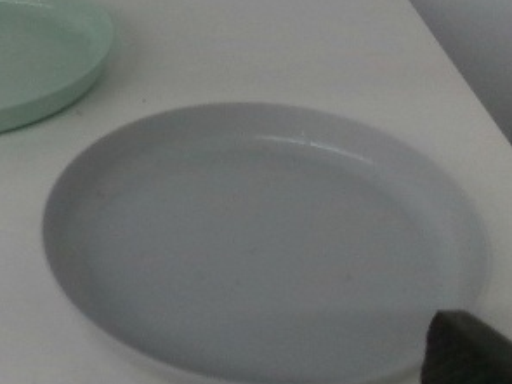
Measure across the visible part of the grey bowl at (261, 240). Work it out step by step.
Physical size: about 18.5 cm
Edges: (48, 201), (479, 288)
Size in pixels = sqrt((479 - 48)^2 + (288 - 201)^2) = 440 px
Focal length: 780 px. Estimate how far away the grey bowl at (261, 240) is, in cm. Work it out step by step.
Depth = focal length * physical size / size in pixels = 780 * 18.5 / 440 = 32.8 cm
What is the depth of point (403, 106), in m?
0.448
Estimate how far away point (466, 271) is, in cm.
32.3
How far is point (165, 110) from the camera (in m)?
0.406
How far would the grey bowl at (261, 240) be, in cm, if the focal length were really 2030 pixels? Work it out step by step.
Depth = focal length * physical size / size in pixels = 2030 * 18.5 / 440 = 85.4 cm
